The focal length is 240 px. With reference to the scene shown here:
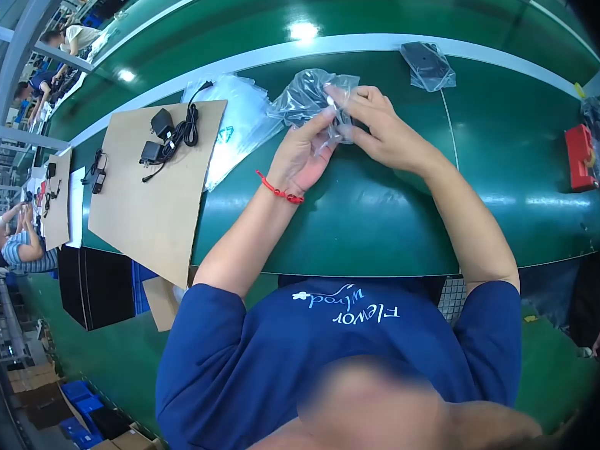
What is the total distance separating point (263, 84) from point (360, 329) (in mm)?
433

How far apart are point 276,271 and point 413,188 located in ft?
0.825

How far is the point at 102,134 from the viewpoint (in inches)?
20.34

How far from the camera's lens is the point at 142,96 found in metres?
0.470

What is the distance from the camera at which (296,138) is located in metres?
0.279

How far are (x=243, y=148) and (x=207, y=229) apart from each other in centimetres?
16.3

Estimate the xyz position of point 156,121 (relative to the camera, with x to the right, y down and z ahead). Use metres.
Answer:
(-0.314, -0.231, 0.416)

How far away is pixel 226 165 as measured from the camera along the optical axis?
398mm

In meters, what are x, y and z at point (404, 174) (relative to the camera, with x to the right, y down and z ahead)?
(0.165, -0.077, 0.338)

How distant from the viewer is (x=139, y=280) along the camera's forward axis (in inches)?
43.70

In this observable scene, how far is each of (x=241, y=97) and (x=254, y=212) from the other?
248mm

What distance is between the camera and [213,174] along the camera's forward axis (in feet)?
1.321

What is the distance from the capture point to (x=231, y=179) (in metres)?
0.401

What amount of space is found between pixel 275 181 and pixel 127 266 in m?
1.199

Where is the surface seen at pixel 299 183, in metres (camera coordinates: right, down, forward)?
(0.000, -0.054, 0.305)

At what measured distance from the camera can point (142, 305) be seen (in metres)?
1.138

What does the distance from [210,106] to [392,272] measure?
449mm

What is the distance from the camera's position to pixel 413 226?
0.331m
